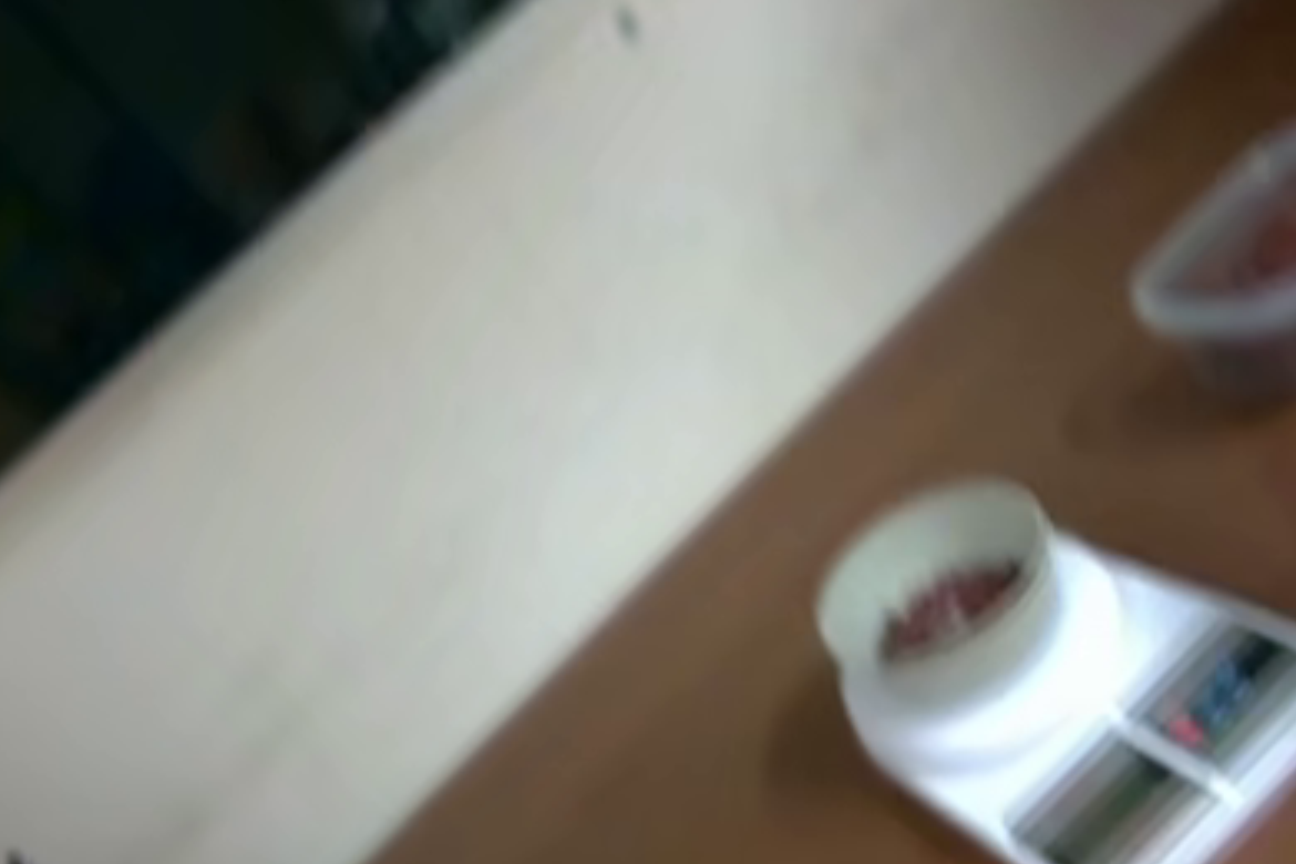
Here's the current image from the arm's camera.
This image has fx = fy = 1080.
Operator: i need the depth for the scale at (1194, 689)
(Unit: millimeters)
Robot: 465 mm.
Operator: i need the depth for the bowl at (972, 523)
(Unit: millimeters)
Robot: 557 mm.
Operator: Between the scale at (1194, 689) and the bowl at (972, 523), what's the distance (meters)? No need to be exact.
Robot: Looks like 0.14 m.
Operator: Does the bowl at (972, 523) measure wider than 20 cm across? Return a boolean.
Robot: false
